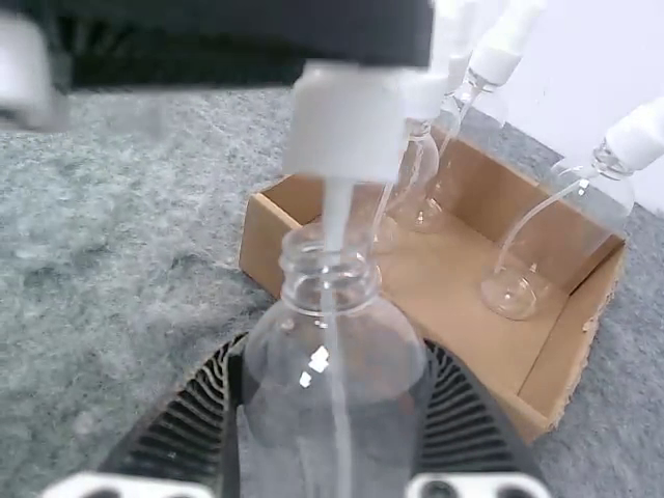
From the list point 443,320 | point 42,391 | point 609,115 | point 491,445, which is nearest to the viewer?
point 491,445

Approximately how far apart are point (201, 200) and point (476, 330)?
0.178 metres

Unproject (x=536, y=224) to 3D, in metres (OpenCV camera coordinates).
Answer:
(0.104, -0.014, 0.252)

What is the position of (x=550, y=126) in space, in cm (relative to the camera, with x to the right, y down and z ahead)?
(19.6, -11.7, 44.4)

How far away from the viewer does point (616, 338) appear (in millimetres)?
293

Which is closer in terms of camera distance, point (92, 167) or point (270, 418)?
point (270, 418)

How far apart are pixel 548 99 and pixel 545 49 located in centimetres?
4.4

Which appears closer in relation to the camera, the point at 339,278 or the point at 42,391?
the point at 339,278

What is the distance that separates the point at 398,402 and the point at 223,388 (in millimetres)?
41

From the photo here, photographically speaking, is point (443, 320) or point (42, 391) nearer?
point (42, 391)

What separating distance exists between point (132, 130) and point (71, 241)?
102 millimetres

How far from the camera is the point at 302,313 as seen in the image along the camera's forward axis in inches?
4.30

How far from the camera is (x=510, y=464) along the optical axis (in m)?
0.081

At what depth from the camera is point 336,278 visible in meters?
0.104

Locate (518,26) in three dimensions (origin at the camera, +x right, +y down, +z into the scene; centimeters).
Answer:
(8.4, -10.7, 22.4)

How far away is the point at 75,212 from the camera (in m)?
0.250

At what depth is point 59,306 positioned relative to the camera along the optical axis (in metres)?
0.213

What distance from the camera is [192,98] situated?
1.143ft

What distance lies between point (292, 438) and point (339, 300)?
3.5cm

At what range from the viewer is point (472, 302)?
0.279 m

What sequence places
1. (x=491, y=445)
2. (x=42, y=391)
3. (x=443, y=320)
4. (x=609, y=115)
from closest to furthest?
(x=491, y=445), (x=42, y=391), (x=443, y=320), (x=609, y=115)

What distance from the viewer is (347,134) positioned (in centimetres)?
9.4

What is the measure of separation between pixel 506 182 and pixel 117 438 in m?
0.251
